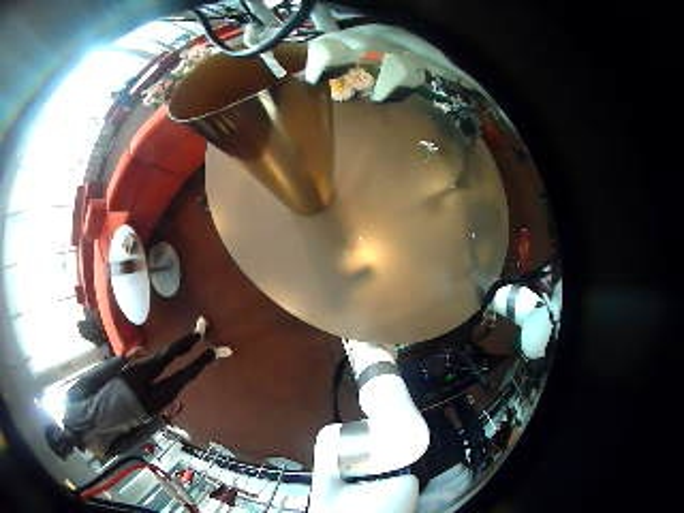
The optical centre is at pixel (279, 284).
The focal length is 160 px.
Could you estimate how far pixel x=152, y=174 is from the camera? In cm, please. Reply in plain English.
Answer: Close to 88.0 cm.
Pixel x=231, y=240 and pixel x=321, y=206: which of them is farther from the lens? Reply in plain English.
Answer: Pixel x=231, y=240 is more distant.
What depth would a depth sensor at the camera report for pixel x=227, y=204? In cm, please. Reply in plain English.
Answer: 34.9 cm, roughly.
